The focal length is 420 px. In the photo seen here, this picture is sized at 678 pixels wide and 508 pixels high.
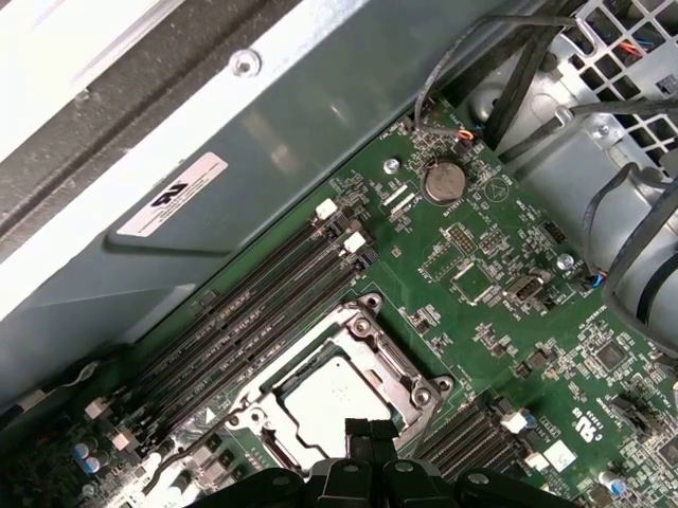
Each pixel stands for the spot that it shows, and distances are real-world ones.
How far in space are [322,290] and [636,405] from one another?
6.73 inches

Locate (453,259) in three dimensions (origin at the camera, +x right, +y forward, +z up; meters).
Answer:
(0.058, 0.213, 0.000)

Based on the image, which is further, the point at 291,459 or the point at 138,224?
the point at 291,459

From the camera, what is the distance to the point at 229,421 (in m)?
0.215

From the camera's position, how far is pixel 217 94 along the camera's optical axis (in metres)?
0.066

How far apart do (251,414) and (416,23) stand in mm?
184

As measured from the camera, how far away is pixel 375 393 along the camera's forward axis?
207 millimetres

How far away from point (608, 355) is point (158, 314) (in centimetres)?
23.1

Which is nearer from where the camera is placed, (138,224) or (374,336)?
(138,224)

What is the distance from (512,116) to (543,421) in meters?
0.160

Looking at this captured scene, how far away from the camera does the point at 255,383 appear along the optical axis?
0.215 metres

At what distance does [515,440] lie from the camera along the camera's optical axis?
200 millimetres

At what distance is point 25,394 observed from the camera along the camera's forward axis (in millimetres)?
172

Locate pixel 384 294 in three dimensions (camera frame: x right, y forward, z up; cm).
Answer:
(2.3, 21.4, -1.8)

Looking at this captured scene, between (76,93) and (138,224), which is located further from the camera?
(138,224)

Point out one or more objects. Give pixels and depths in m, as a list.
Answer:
- cpu cover (397, 375): 0.207 m

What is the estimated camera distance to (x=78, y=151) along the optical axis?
0.065 m

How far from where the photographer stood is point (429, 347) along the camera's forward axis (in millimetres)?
214
